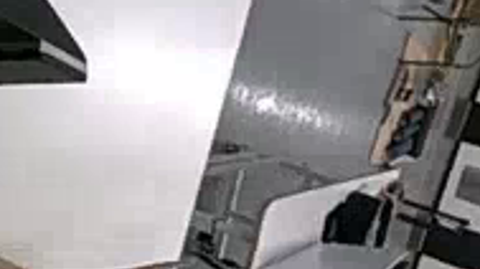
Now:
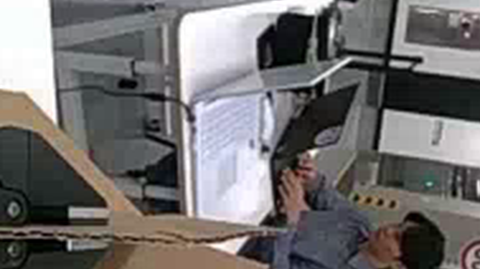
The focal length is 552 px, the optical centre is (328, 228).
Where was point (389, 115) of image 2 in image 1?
[426, 261]
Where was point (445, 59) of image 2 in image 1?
out of view
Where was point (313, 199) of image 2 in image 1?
out of view
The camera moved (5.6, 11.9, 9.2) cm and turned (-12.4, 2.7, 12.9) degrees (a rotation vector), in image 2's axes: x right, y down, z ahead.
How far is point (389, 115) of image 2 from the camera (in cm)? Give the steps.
Same point in image 1: (426, 261)
Lens distortion: small
With the camera's turn undone = (426, 261) rotated by (12.4, -2.7, -12.9) degrees = (392, 122)
Shift in y = 122 - 115 = 7 px, too small to triangulate
Depth ~ 962.6 cm
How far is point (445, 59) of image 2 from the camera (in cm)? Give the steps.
Same point in image 1: out of view, so can't triangulate
Depth ~ 926.6 cm
